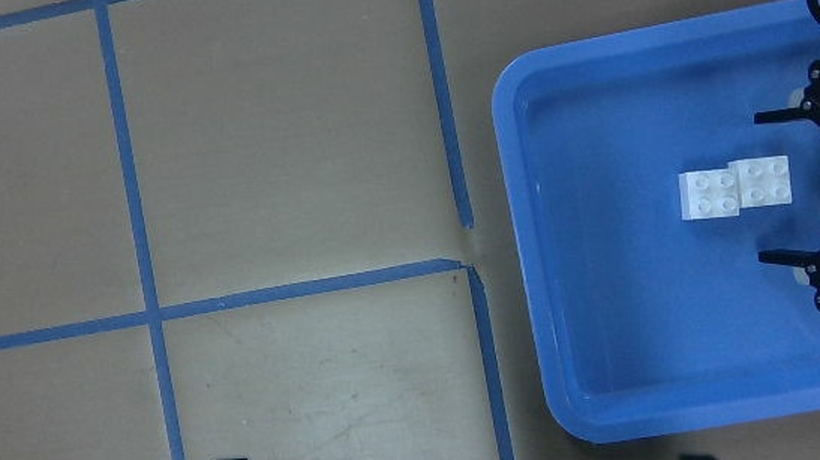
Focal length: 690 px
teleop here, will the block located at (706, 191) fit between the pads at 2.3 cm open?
No

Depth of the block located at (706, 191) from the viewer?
Approximately 46.6 cm

